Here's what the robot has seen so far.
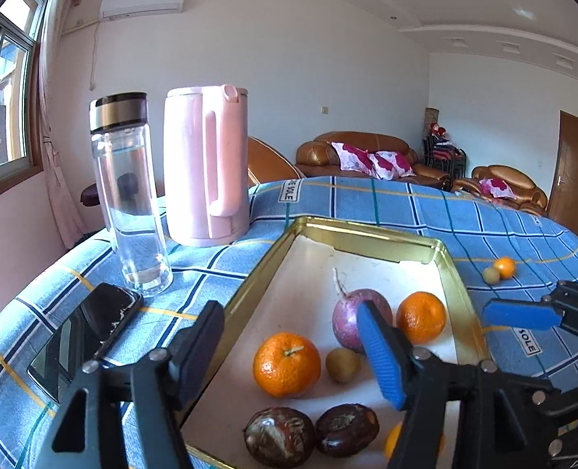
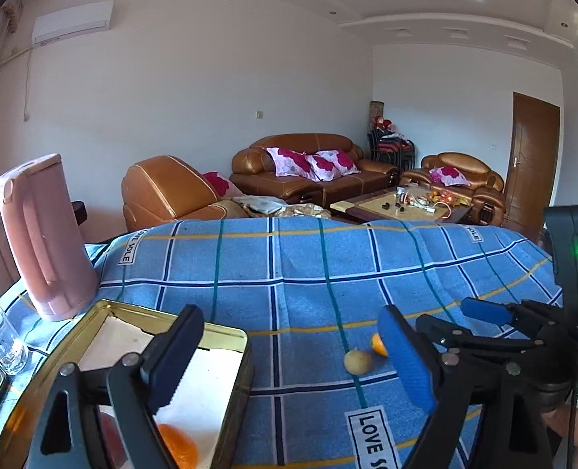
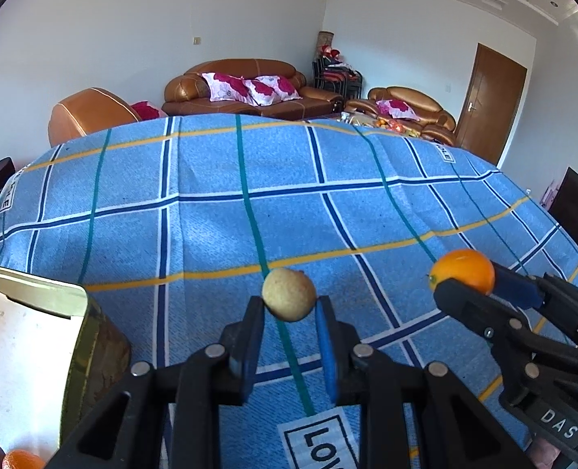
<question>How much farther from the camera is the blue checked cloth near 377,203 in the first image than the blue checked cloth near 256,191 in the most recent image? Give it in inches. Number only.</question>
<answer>7.7</answer>
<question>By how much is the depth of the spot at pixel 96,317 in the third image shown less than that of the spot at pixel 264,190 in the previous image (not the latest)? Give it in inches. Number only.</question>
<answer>83.4</answer>
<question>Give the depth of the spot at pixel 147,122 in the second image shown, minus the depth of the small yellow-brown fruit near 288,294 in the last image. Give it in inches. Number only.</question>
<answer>69.6</answer>
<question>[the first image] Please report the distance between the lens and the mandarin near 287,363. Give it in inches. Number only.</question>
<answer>5.4</answer>
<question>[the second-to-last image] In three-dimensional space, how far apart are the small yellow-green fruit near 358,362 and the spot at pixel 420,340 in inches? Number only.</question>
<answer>5.5</answer>
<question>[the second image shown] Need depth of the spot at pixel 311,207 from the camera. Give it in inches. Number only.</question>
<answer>55.6</answer>
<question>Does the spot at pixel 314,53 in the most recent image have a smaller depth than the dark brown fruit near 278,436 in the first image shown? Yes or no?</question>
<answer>no</answer>
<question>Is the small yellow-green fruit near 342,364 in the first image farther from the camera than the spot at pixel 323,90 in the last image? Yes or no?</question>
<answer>no</answer>
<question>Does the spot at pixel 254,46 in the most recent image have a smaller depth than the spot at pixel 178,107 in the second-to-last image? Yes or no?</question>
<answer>no</answer>
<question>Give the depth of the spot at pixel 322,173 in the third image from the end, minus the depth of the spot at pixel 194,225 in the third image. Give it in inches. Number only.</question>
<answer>85.4</answer>
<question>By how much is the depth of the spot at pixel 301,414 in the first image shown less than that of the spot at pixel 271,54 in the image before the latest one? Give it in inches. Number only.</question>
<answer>91.9</answer>
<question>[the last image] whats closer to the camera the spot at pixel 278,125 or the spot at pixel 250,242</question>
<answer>spot at pixel 250,242</answer>
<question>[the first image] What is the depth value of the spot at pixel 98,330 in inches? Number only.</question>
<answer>6.9</answer>
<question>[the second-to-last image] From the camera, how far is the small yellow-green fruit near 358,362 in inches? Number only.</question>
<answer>8.2</answer>
